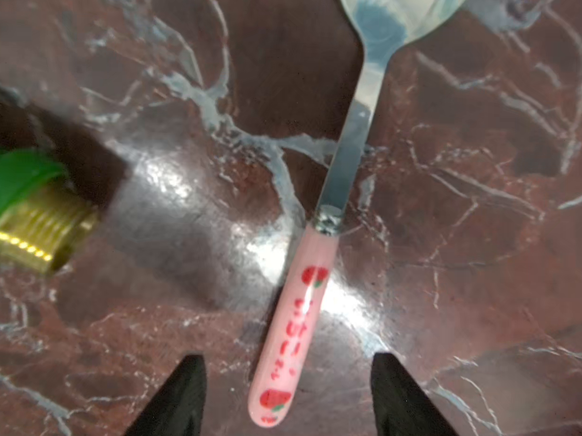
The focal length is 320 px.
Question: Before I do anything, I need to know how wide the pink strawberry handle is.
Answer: 1.3 cm.

